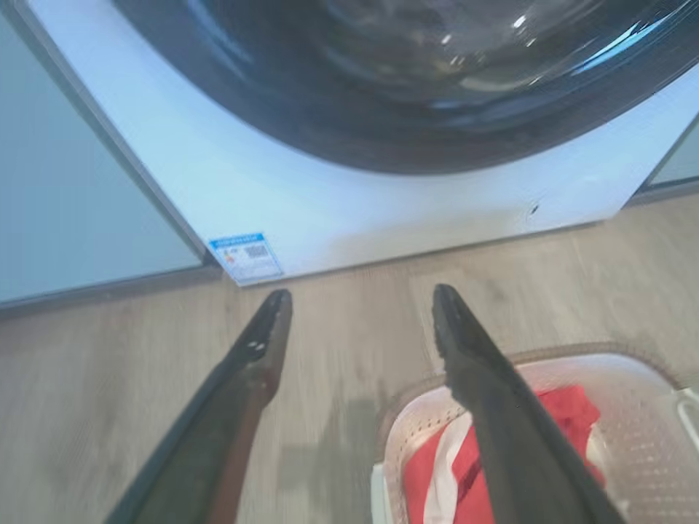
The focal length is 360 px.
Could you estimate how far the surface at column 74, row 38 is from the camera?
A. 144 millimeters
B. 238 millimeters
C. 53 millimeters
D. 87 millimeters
B.

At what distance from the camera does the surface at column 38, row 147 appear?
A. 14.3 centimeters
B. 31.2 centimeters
B.

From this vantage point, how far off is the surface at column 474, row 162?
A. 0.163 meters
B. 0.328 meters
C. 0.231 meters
B.

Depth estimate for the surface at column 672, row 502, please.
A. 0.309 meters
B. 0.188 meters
A.

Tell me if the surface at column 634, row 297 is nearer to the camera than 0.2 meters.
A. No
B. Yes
A.

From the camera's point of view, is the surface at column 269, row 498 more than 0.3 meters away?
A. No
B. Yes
B.

